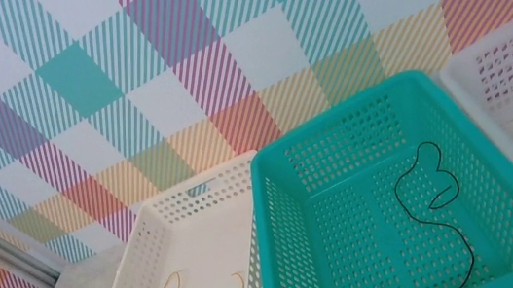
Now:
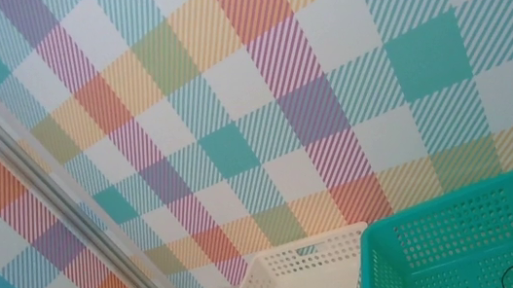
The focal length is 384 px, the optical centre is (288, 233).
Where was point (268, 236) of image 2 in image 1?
[152, 181]
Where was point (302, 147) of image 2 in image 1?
[168, 68]
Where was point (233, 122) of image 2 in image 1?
[75, 42]
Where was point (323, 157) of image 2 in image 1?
[196, 78]
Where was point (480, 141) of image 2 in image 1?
[360, 44]
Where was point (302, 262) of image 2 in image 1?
[195, 203]
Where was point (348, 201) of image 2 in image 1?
[232, 129]
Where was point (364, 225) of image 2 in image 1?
[254, 153]
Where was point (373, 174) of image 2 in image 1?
[254, 94]
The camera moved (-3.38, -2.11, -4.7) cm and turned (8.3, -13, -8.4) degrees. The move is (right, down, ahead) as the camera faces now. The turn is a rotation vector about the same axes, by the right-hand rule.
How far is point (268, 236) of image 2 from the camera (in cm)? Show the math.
Match in image 1: (152, 181)
Lens distortion: small
Without the rotation = (152, 181) rotated by (-8.3, 13, 8.4) degrees = (249, 226)
Shift in x = 249 − 268 = -19 px
Pixels from centre = 249 − 288 = -39 px
Depth = (focal length × move right − pixels from centre × move ahead) / shift = (384 × (-3.38) − (-39) × (-4.7)) / (-19) = (-1297.92 − 183.3) / (-19) = -1481.22 / (-19) = 78.0 cm
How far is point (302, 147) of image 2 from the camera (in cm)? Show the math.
Match in image 1: (168, 68)
Lens distortion: small
Without the rotation = (168, 68) rotated by (-8.3, 13, 8.4) degrees = (281, 127)
Shift in x = 281 − 302 = -21 px
Pixels from centre = 281 − 288 = -7 px
Depth = (focal length × move right − pixels from centre × move ahead) / shift = (384 × (-3.38) − (-7) × (-4.7)) / (-21) = (-1297.92 − 32.9) / (-21) = -1330.82 / (-21) = 63.4 cm
